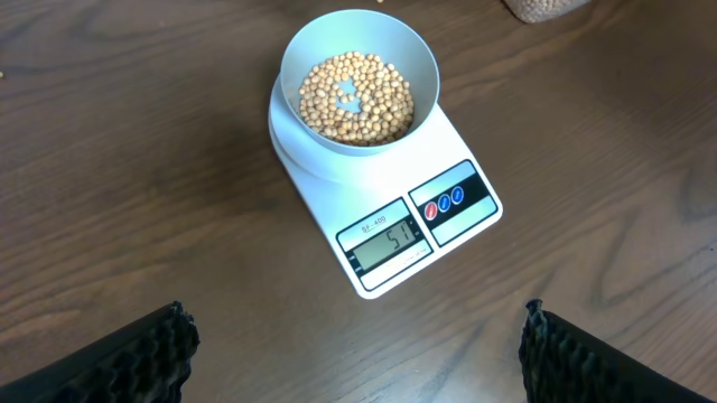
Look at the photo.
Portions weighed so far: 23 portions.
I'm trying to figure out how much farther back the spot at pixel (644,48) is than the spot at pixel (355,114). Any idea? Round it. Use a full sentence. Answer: Seen from the camera, the spot at pixel (644,48) lies further off than the spot at pixel (355,114) by about 11cm.
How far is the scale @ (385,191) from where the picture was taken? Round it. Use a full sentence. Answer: In camera coordinates, the scale @ (385,191) has a depth of 31cm.
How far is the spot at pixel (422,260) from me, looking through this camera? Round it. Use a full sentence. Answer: The camera is separated from the spot at pixel (422,260) by 31cm.
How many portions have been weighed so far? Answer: 23 portions have been weighed so far.
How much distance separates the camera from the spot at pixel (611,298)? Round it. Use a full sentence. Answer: The depth of the spot at pixel (611,298) is 33cm.
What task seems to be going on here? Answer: Someone or something seems to be weighing out small round beans or seeds in a bowl.
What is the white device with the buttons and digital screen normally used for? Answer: It is normally used for weighing things, such as food ingredients.
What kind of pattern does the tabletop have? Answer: The tabletop has a dark brown wood grain pattern.
